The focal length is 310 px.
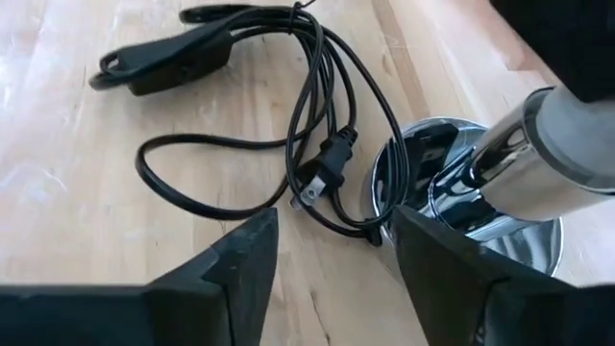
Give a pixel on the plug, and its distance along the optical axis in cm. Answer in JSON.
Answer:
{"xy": [322, 173], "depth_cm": 15.2}

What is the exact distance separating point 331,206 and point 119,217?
0.100 m

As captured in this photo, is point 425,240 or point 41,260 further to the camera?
point 41,260

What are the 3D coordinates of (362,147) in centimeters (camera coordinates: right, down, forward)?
(3.1, -1.4, 17.7)

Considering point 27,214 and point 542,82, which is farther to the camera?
point 542,82

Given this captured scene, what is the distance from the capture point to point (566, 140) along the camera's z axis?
0.278 feet

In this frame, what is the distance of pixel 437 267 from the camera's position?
7.7cm

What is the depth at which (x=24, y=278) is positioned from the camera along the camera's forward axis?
126 millimetres

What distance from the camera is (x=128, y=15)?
0.197m

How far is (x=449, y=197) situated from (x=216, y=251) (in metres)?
0.097

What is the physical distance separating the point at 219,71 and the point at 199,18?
36 mm

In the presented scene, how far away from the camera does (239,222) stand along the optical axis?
15.0 centimetres

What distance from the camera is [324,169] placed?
0.152 m

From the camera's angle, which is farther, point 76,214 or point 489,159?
point 76,214

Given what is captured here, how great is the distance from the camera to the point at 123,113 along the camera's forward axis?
6.55 inches

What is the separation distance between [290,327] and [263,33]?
0.543ft

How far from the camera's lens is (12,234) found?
0.133 m

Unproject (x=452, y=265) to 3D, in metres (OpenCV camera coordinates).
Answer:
(0.033, 0.021, 0.070)
